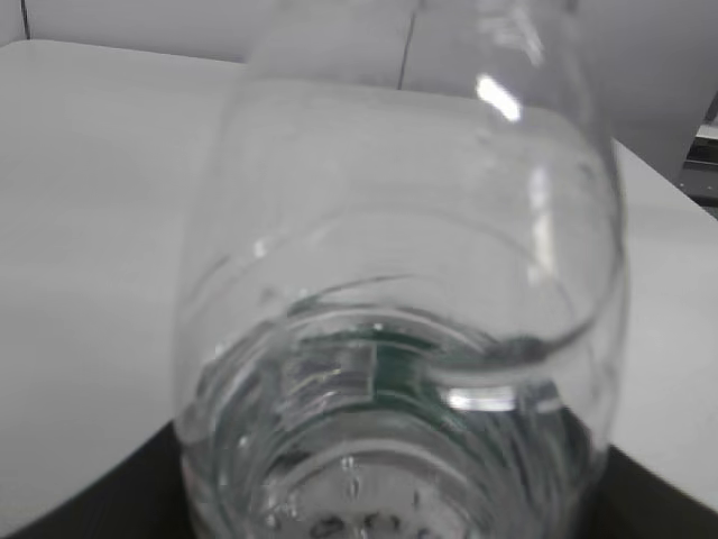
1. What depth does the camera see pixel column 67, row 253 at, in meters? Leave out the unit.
0.279
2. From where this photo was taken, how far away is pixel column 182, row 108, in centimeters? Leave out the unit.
46.1
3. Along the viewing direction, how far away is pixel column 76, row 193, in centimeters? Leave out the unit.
32.8
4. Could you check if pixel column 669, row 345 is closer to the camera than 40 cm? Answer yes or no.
yes
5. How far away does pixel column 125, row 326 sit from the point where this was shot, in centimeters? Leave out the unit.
24.1
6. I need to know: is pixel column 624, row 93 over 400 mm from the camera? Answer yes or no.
yes
